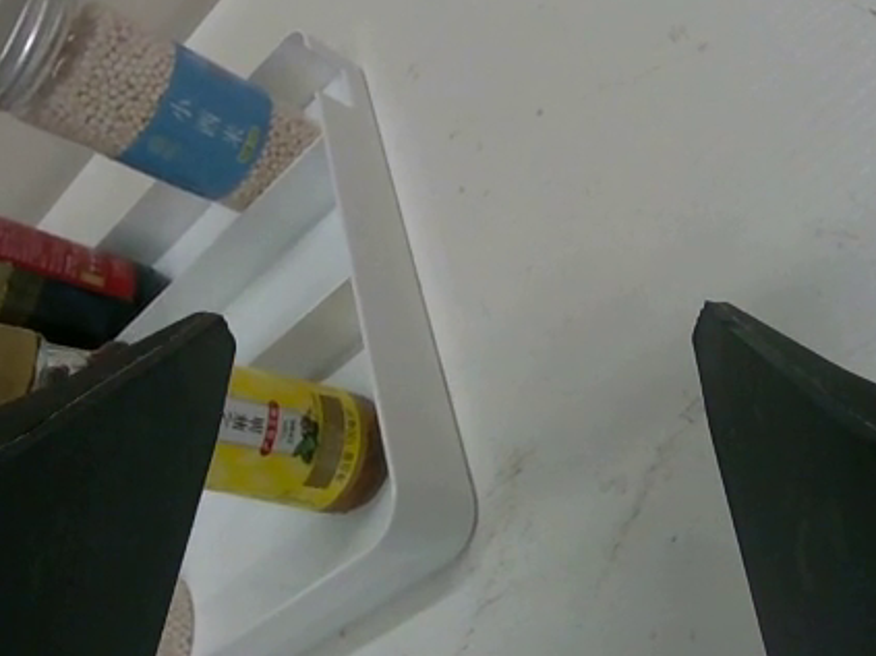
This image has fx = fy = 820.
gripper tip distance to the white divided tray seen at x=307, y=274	0.248 m.
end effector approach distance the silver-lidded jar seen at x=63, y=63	0.165 m.
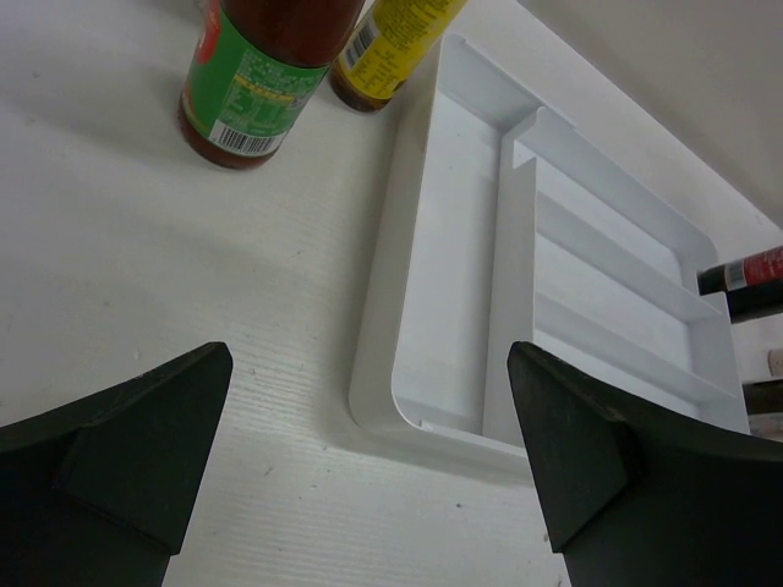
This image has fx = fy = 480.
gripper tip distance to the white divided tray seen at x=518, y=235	0.205 m.
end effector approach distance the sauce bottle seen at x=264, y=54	0.105 m.
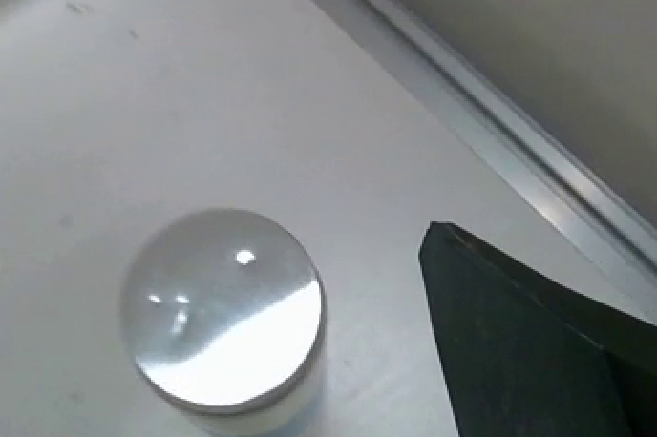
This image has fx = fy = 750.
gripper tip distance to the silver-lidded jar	0.071 m.
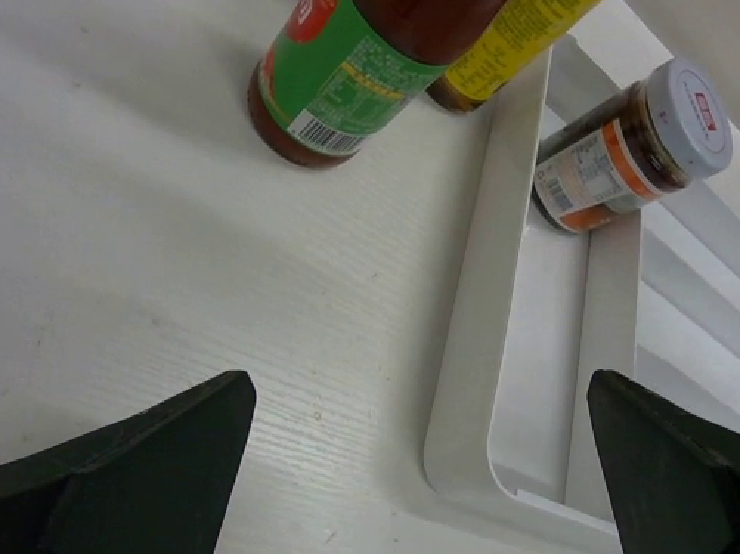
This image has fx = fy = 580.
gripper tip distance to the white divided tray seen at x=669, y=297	0.307 m.
